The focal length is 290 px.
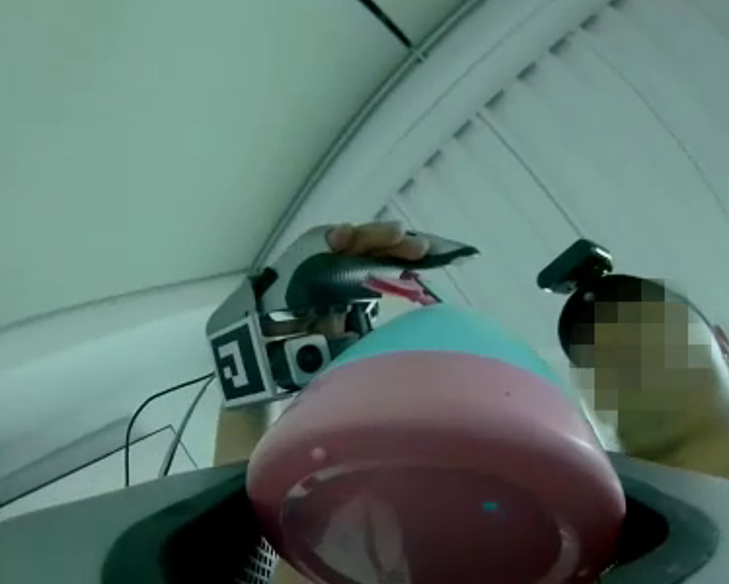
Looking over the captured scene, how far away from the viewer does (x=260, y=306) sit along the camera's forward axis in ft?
0.649

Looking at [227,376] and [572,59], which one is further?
[572,59]

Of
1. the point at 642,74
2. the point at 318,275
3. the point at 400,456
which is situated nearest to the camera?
the point at 400,456

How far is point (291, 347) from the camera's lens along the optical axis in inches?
7.63

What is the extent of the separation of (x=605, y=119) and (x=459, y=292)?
1.260 meters

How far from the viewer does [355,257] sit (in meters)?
0.191

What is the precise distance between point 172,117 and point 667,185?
2.154 meters

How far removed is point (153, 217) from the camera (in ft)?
4.069

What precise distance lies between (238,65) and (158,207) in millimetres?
699

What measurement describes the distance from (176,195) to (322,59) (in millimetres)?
848

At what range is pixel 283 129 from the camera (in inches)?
50.78

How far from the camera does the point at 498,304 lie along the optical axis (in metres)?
1.584

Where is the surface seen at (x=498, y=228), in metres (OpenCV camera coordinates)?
(0.727, -0.362, 1.505)

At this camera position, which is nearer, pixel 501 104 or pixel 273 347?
pixel 273 347

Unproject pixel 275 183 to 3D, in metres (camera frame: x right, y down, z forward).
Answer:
(-0.494, -0.592, 1.587)

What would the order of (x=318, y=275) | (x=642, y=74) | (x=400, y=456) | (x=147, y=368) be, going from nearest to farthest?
(x=400, y=456)
(x=318, y=275)
(x=642, y=74)
(x=147, y=368)

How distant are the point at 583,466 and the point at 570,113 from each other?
1783 millimetres

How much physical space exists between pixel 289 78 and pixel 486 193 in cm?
111.9

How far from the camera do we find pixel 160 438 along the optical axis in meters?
1.695

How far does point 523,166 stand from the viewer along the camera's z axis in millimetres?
1365

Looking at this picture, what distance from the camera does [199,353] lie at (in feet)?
7.344

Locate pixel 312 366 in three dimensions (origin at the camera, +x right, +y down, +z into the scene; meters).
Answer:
(-0.036, 0.051, 0.198)

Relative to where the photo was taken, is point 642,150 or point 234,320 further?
point 642,150
